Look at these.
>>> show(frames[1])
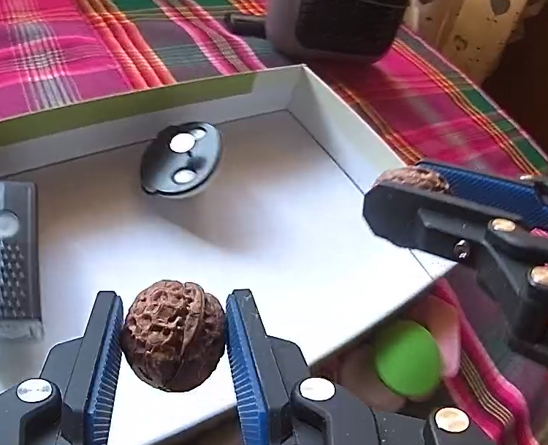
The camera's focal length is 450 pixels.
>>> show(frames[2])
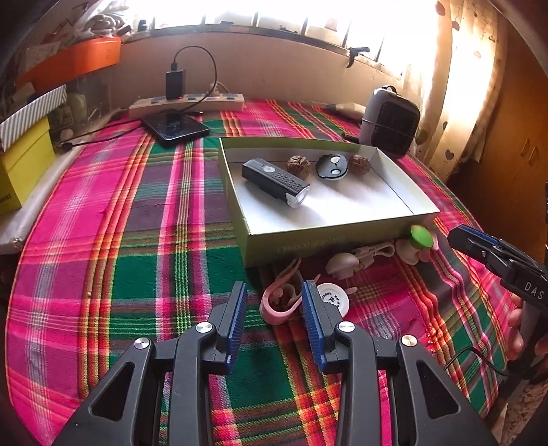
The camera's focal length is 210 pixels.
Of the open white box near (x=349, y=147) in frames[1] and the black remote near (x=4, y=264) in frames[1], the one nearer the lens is the black remote.
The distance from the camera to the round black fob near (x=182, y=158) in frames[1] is 20.6 cm.
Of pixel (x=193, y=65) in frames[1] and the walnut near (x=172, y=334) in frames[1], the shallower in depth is the walnut near (x=172, y=334) in frames[1].
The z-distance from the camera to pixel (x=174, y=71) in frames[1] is 28.7 cm.
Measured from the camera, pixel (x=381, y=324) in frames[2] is 13.8 cm away.
